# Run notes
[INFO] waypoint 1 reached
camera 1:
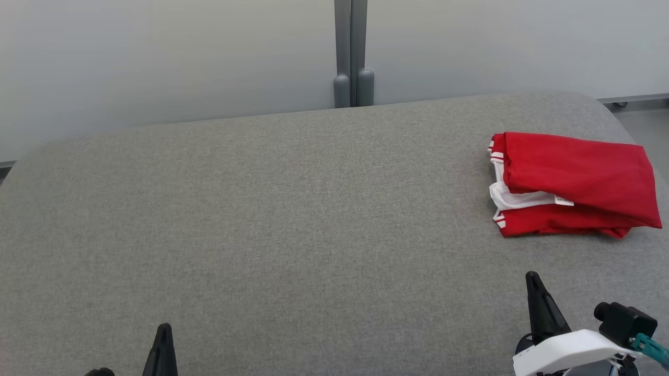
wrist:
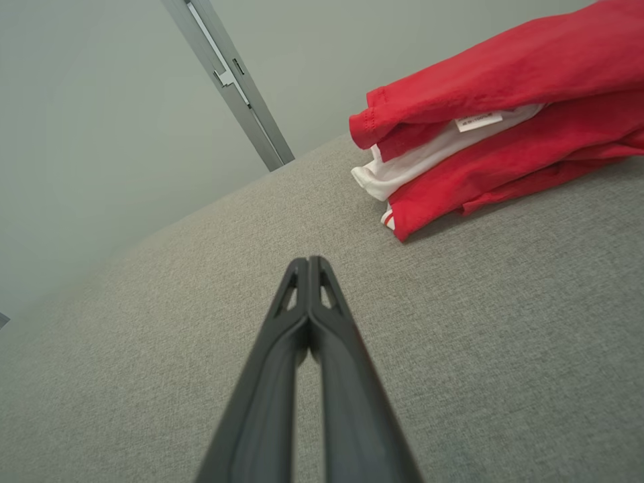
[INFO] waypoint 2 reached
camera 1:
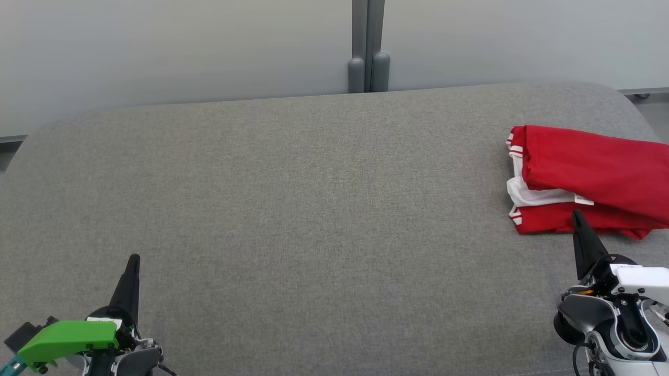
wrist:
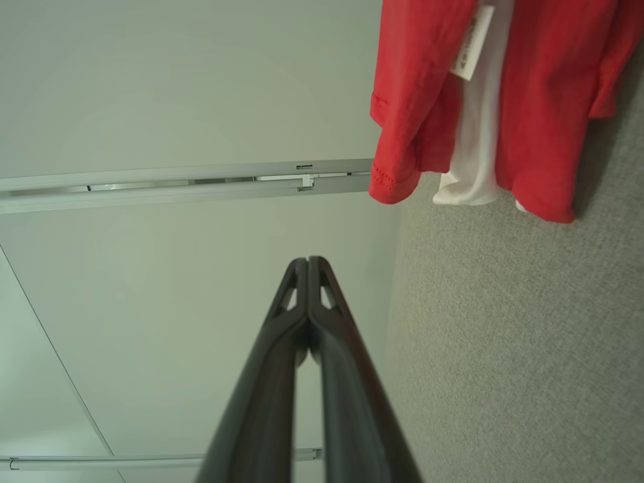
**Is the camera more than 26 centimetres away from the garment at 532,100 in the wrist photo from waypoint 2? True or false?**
False.

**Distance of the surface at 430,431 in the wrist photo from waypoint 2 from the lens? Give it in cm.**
Depth: 28.2 centimetres.

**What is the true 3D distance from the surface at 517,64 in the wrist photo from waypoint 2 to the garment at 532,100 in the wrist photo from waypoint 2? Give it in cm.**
About 2.0 centimetres apart.

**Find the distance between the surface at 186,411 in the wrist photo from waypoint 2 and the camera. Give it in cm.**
Somewhere near 83.2 centimetres.

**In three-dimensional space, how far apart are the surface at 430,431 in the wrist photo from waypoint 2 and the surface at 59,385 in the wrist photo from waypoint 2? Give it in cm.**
Roughly 89.6 centimetres in a straight line.

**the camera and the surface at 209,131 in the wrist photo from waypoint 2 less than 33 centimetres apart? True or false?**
False.

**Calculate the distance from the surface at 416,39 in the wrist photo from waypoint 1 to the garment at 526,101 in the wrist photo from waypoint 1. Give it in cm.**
I'd say 51.7 centimetres.

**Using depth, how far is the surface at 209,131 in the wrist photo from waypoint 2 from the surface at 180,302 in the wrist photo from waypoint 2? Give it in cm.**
They're about 37.2 centimetres apart.

